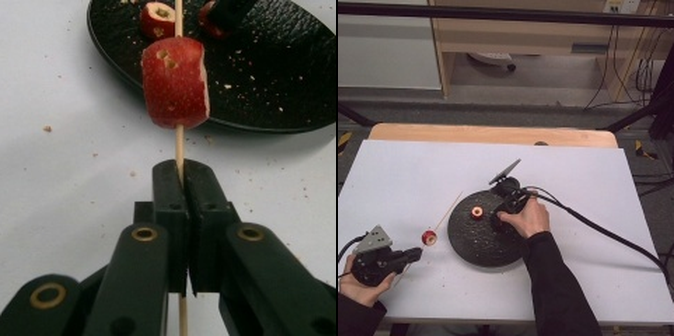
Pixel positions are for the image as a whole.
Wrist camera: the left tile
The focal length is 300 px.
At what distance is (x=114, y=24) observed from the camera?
0.218m

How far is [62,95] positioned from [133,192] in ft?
0.270

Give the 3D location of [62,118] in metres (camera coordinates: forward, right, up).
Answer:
(0.178, -0.063, 0.030)

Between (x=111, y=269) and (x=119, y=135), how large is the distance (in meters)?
0.129

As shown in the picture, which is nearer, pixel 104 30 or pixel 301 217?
pixel 301 217

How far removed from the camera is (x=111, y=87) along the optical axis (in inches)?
7.99

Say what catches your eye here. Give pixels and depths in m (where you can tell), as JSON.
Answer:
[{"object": "hawthorn", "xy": [174, 83], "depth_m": 0.088}, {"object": "skewer", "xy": [176, 144]}]

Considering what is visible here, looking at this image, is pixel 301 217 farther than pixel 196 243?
Yes

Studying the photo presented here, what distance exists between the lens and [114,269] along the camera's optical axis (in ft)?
0.195

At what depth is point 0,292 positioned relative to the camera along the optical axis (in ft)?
0.389

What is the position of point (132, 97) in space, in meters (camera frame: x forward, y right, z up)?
(0.202, -0.024, 0.047)

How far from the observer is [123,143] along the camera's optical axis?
178 millimetres

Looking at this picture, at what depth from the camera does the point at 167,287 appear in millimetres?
60

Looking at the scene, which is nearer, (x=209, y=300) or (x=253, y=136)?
(x=209, y=300)

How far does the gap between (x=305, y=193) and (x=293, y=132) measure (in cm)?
3.7

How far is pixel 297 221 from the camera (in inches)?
6.77

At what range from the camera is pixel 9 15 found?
0.227 meters

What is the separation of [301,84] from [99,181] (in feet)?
0.551
